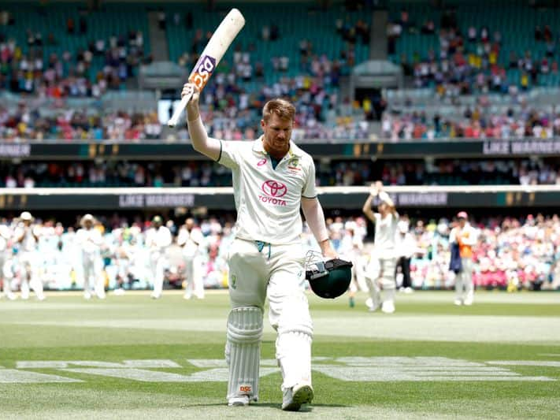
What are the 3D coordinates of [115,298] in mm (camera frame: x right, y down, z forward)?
(-4725, 2532, 33493)

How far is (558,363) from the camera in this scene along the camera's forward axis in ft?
39.7

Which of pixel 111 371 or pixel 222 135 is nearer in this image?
pixel 111 371

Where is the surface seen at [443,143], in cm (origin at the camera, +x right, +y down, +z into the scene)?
(692, -280, 4944)

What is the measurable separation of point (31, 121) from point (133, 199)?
6.14 meters

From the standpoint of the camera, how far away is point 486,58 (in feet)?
178

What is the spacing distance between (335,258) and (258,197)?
0.76m

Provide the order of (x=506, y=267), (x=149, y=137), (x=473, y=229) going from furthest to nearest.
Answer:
(x=149, y=137) > (x=506, y=267) > (x=473, y=229)

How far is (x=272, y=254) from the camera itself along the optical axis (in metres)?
8.44

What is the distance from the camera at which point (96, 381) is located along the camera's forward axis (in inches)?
397

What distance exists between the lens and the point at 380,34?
56.3 meters

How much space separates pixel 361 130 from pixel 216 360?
38.3 m

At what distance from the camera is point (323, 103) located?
52643 millimetres

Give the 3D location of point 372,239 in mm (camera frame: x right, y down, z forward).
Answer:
(3856, 1209, 48503)

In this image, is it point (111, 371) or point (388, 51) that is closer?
point (111, 371)

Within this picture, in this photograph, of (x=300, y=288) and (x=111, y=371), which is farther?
(x=111, y=371)

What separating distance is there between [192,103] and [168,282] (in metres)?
35.4

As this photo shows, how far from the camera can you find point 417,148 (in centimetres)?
4930

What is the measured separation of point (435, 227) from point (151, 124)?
43.2 ft

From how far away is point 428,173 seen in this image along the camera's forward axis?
51.2 metres

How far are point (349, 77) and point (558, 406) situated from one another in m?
46.3

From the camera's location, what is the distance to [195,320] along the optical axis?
21.1 meters

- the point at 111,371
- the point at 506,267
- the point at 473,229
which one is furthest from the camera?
the point at 506,267
